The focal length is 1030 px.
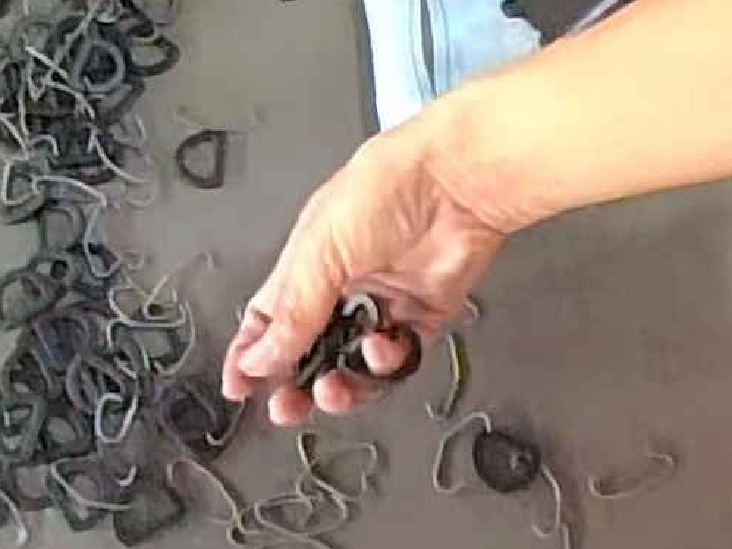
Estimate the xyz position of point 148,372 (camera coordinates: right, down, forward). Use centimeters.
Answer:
(-9.6, 4.3, 45.8)

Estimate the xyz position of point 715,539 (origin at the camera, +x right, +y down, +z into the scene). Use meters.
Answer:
(0.149, 0.113, 0.439)

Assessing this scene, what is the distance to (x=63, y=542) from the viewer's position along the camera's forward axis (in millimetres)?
434

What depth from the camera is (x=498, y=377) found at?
1.482 ft

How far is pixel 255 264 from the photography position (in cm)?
47.6

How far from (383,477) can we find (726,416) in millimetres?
153

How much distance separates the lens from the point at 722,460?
44.6cm

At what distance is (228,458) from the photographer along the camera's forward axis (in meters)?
0.44

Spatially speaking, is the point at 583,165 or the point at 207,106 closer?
the point at 583,165

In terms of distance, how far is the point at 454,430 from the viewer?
0.45 m

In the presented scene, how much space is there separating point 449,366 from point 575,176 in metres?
0.13

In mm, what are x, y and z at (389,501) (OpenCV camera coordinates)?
(10, 96, 438)

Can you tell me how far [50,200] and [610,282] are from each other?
0.856 feet

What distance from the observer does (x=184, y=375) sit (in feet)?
1.50

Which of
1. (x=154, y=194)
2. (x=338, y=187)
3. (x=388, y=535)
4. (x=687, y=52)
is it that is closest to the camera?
(x=687, y=52)

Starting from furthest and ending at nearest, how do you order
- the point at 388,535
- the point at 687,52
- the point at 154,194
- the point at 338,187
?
the point at 154,194, the point at 388,535, the point at 338,187, the point at 687,52

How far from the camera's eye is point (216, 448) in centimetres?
44.5

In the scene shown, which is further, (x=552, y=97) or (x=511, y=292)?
(x=511, y=292)

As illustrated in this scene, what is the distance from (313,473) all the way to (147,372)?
0.283 feet

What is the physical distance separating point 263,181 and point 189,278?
0.192 feet

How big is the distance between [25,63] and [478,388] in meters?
0.27

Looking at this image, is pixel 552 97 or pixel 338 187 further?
pixel 338 187

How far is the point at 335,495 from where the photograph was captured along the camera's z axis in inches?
17.24
